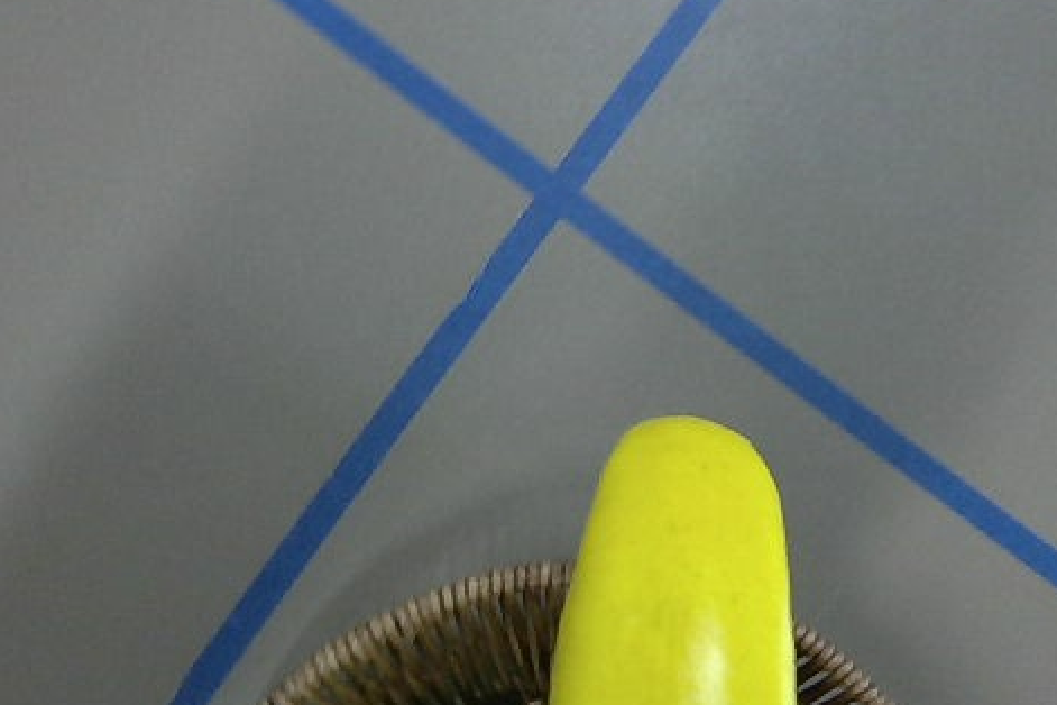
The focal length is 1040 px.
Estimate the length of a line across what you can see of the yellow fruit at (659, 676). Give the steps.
Actual span: about 3.6 cm
Endpoints: (553, 676), (793, 676)
Span in the image = 793 - 553 = 240 px
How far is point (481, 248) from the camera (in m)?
0.32
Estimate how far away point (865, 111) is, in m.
0.34
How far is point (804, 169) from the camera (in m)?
0.34
